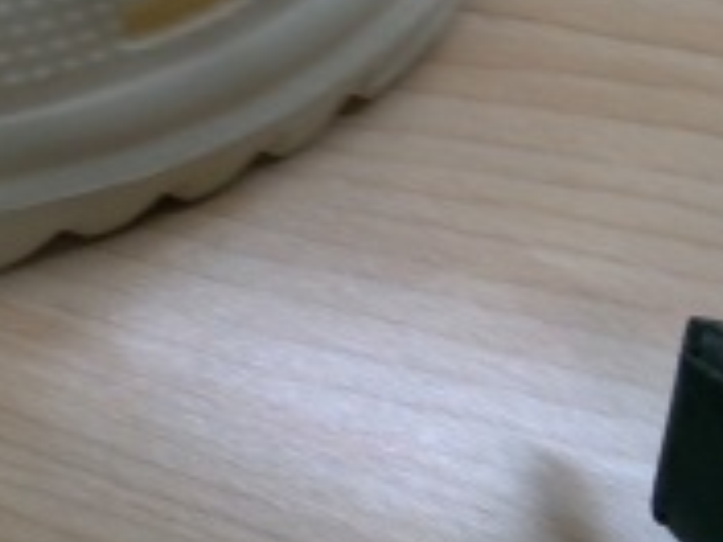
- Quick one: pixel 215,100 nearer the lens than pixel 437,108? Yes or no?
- Yes.
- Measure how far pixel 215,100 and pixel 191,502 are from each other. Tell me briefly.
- Around 53 millimetres, point to point.
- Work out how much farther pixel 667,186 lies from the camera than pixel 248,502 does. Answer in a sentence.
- Depth difference is 26 millimetres.
